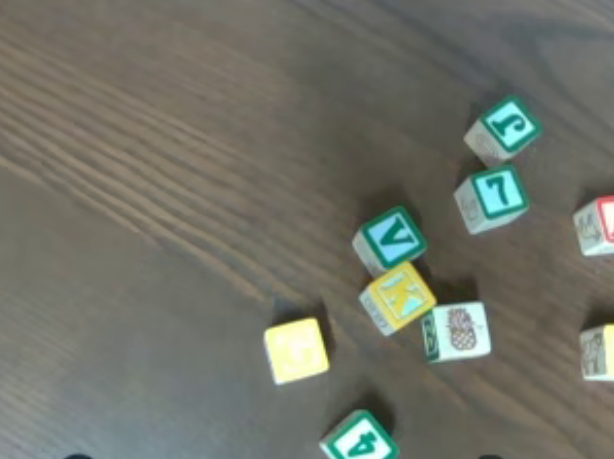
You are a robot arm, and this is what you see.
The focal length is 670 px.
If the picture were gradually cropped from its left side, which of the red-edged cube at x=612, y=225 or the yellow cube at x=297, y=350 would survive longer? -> the red-edged cube
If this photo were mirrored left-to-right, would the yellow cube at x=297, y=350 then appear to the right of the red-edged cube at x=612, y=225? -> yes
